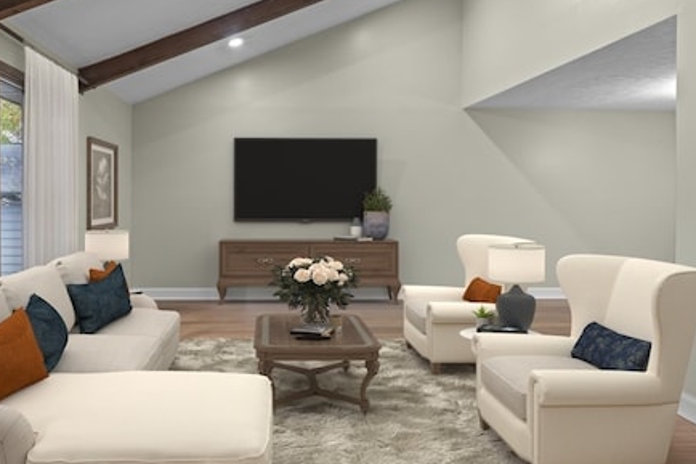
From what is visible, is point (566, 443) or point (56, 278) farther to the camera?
point (56, 278)

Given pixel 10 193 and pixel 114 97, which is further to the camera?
pixel 114 97

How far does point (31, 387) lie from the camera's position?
2.73 meters

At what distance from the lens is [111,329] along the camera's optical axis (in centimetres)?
408

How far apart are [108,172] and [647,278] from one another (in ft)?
18.5

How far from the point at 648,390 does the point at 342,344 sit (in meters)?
1.61

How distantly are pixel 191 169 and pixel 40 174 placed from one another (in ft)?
11.1

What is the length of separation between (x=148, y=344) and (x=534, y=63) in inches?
168

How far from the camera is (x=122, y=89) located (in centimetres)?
688

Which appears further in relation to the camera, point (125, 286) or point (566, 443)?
point (125, 286)

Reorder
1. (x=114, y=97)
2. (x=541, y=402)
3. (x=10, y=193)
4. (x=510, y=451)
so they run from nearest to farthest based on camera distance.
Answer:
1. (x=541, y=402)
2. (x=510, y=451)
3. (x=10, y=193)
4. (x=114, y=97)

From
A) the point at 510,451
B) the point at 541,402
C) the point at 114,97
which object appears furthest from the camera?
the point at 114,97

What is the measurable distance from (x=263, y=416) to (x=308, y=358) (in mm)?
1141

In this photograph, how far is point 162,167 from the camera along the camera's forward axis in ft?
25.8

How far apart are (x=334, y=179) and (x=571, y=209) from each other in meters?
3.08

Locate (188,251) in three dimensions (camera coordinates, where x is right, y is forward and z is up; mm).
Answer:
(-2088, 7961, -250)

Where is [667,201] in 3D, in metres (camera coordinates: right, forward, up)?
(4.07, 8.38, 0.41)

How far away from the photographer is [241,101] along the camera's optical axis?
789 centimetres

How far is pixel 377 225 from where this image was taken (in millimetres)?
7772

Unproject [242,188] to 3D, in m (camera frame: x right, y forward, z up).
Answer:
(-1.37, 7.94, 0.56)

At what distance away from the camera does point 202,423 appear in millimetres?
2342

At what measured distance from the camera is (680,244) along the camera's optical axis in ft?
13.1

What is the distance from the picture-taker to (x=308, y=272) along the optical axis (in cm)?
394
